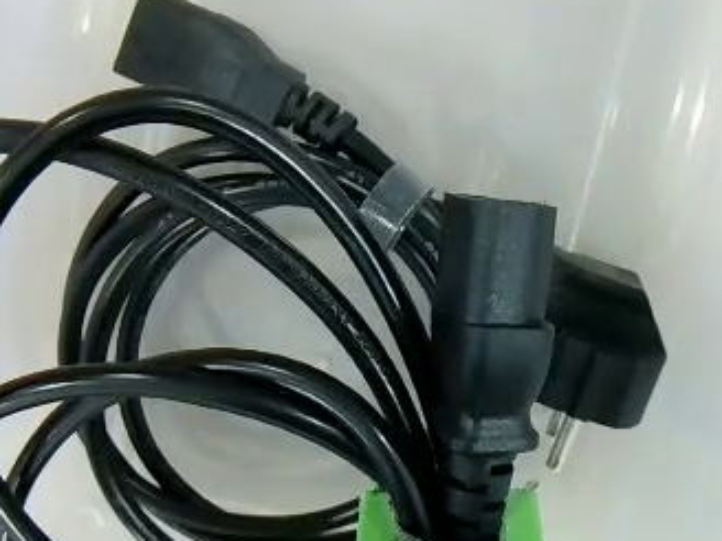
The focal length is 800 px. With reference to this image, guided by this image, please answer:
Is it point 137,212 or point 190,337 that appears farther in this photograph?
point 190,337

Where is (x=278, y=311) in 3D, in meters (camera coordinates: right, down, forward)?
(-0.023, 0.011, 0.225)

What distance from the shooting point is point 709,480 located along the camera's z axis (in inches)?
9.42

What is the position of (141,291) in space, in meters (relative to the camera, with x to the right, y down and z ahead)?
(-0.058, 0.005, 0.208)

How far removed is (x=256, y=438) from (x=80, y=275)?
7.2cm

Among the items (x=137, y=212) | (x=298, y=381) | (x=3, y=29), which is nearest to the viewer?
(x=298, y=381)

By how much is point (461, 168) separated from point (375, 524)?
0.11 m

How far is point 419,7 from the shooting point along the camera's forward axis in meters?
0.20

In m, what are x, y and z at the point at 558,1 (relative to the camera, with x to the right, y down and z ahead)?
(0.050, -0.072, 0.198)

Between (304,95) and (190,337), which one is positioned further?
(190,337)

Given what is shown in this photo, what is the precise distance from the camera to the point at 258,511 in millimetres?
242

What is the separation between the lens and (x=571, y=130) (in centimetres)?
20.7

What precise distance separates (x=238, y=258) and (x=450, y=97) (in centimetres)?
7.2

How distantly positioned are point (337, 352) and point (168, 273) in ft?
0.17

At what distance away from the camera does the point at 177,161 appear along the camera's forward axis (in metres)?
0.19

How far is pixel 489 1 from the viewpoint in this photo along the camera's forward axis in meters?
0.20

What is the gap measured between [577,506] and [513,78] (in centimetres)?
13.5

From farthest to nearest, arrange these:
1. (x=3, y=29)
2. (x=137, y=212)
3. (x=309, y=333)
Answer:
(x=309, y=333), (x=137, y=212), (x=3, y=29)

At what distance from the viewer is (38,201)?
20.7 centimetres

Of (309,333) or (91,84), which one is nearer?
(91,84)

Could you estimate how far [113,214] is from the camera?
0.21 m

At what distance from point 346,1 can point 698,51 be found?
95mm

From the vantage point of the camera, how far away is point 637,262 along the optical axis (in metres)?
0.21
